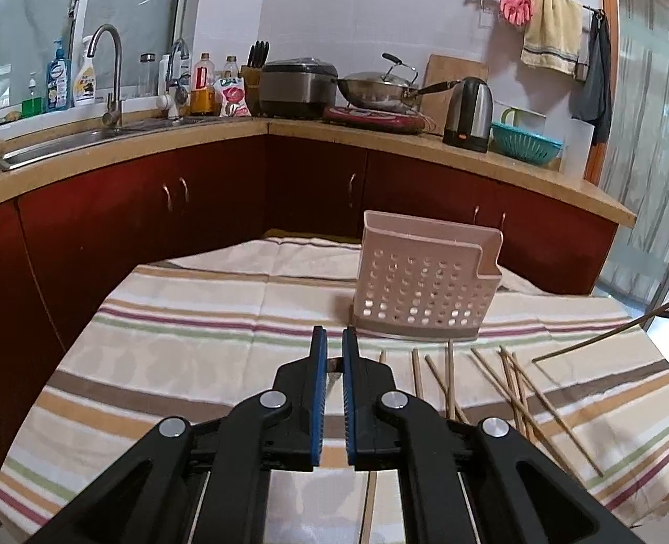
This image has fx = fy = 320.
Input: need distance the rice cooker located at [299, 87] to the wok located at [377, 89]
A rough figure will do.
Output: 28 cm
Input: Can you measure the point at [284, 134] to the electric kettle located at [469, 113]? A rough figure will do.
Output: 57 cm
Input: The point at [109, 291]: more than 20 cm from the lens or not? Answer yes or no.
Output: yes
Input: what's the real distance the loose chopsticks located at [514, 391] to the teal colander located at [527, 142]
A rough figure will do.
Output: 87 cm
Input: distance from camera to the loose chopsticks located at [514, 391]? A rough figure will do.
Output: 34 cm
